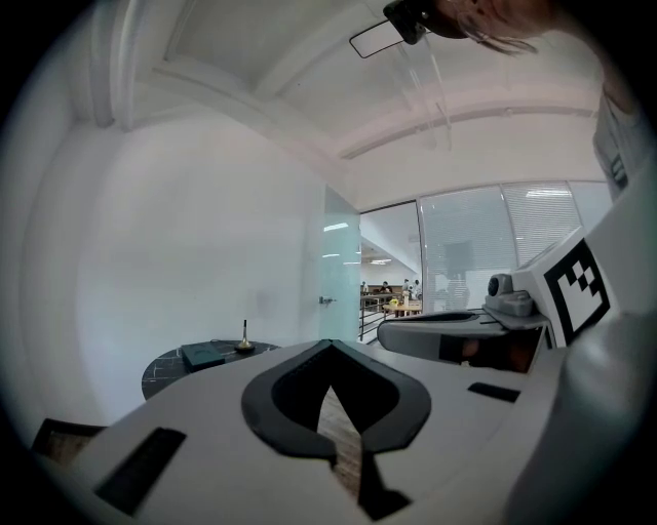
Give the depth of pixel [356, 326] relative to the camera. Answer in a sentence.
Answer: Seen from the camera, pixel [356, 326] lies at a depth of 2047 mm.
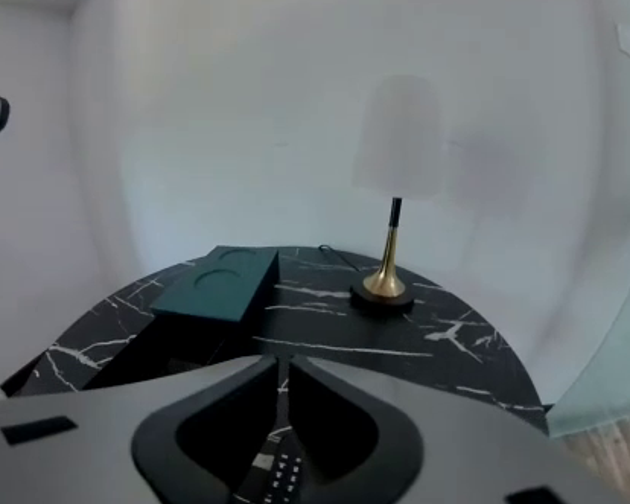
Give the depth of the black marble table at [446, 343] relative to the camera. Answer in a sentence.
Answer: Seen from the camera, the black marble table at [446, 343] lies at a depth of 330 mm.
